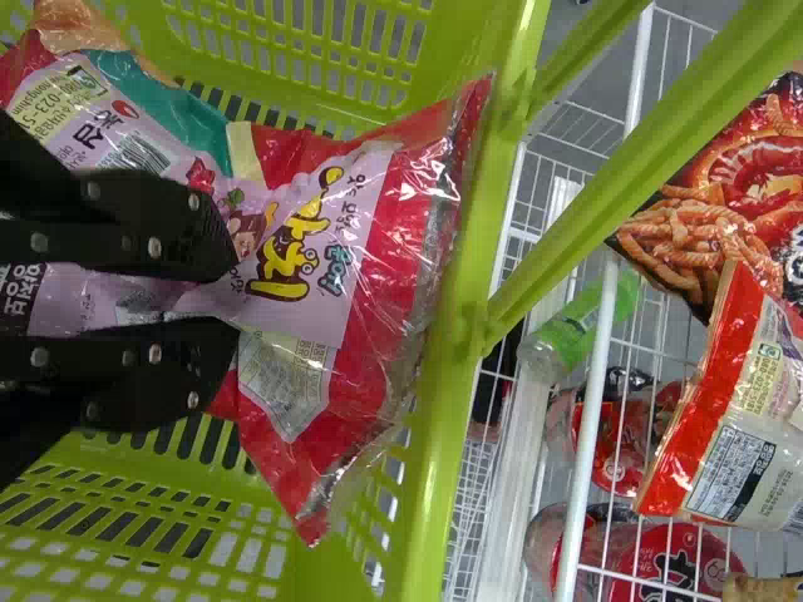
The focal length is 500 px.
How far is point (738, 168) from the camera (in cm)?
35.5
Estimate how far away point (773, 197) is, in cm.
35.0
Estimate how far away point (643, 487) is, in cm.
32.5
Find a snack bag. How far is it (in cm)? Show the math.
Location: (725, 467)
Edges: (718, 523), (751, 271)
Size in pixels = sqrt((751 - 718)^2 + (523 - 271)^2) = 254 px
Actual size ≈ 16.7 cm
Distance = focal length * actual size / size in pixels = 500 * 16.7 / 254 = 32.9 cm
